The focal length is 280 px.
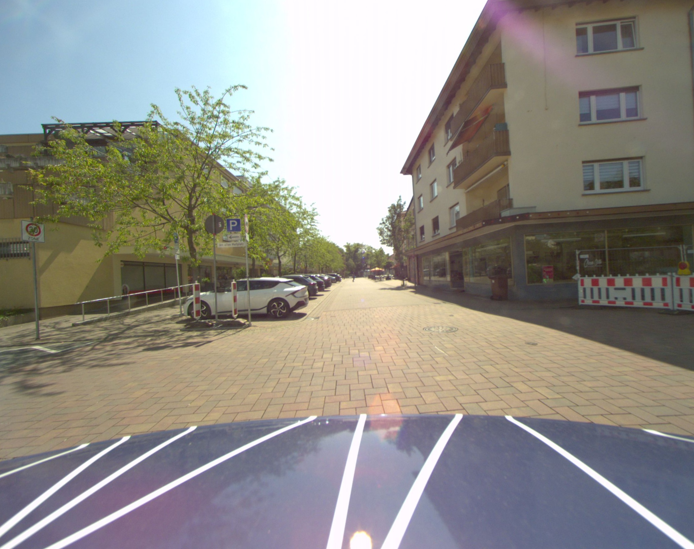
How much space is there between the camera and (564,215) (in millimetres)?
9526

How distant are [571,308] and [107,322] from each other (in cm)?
1786

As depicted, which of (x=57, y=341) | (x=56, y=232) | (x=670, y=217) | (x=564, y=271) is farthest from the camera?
(x=564, y=271)

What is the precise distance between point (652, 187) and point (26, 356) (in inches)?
821

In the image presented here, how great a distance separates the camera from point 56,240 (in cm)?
1328

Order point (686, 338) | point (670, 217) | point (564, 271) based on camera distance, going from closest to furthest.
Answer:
1. point (686, 338)
2. point (670, 217)
3. point (564, 271)

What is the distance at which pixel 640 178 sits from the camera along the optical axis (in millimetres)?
10714

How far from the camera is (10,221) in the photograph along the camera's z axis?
41.1ft

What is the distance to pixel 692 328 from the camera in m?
6.02

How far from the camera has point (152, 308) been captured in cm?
1475

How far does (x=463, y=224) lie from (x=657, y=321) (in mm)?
9108

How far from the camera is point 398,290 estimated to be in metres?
23.6

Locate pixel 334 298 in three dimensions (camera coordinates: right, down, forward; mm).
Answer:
(-798, 1638, 19777)

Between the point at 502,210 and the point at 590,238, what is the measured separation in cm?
482

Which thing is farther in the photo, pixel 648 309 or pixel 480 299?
pixel 480 299

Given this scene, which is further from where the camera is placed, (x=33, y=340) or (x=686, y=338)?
(x=33, y=340)

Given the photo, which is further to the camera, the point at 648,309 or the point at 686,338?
the point at 648,309

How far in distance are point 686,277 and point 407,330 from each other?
9733mm

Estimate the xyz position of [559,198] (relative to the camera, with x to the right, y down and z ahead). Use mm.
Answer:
(8640, -3061, 10943)

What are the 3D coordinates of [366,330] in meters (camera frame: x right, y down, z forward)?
(0.60, 1.59, 8.09)

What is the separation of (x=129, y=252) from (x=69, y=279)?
2827 millimetres

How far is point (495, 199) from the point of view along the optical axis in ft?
49.8

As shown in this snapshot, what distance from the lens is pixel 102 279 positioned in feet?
50.8
